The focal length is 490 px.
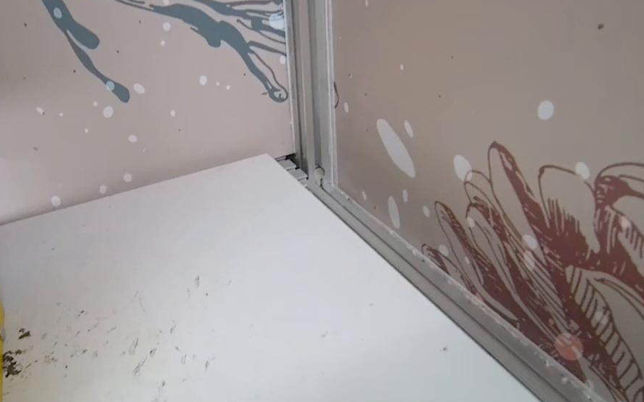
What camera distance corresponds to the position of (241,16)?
51.8cm

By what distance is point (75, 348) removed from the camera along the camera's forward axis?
303 millimetres

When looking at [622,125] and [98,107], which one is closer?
[622,125]

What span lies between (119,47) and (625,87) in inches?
16.22

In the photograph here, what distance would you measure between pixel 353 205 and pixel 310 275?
19.6 cm

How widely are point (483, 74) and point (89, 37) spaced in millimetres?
352

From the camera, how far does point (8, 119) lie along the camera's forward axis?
0.446 meters

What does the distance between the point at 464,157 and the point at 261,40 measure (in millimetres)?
265

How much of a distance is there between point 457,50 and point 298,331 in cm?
20.7

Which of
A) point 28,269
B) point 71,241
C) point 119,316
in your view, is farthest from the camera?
point 71,241

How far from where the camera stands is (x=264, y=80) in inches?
21.82

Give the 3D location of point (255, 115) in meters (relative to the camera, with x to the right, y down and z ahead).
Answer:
(-0.080, -0.089, 0.564)

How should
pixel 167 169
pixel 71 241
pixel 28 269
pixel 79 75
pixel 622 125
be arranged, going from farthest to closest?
pixel 167 169 > pixel 79 75 > pixel 71 241 > pixel 28 269 > pixel 622 125

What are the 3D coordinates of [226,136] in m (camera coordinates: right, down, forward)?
(-0.111, -0.067, 0.556)

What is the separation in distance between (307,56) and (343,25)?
0.193ft

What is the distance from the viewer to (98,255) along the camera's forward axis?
15.73 inches

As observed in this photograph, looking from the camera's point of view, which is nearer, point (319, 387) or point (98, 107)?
point (319, 387)

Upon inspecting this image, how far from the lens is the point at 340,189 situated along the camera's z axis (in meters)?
0.587

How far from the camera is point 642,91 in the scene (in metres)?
0.259

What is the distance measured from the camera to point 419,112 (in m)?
0.417

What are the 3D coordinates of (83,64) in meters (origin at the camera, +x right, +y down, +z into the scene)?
(-0.235, -0.125, 0.462)

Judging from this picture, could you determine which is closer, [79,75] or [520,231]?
[520,231]

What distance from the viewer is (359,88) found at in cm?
49.3
